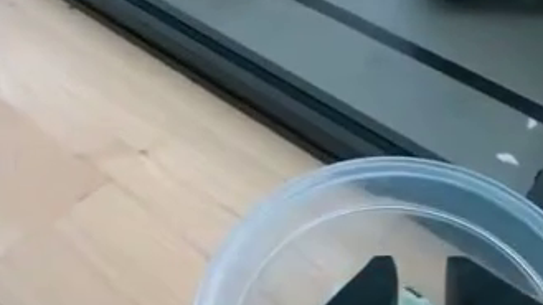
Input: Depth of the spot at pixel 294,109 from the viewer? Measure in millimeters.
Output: 231
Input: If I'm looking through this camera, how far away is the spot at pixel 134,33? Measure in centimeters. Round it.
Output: 29
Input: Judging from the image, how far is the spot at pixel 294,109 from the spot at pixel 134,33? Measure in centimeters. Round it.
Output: 11
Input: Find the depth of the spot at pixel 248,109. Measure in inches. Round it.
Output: 10
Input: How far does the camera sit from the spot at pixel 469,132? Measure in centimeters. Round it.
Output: 141
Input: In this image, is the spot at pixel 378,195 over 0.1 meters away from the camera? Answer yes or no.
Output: yes
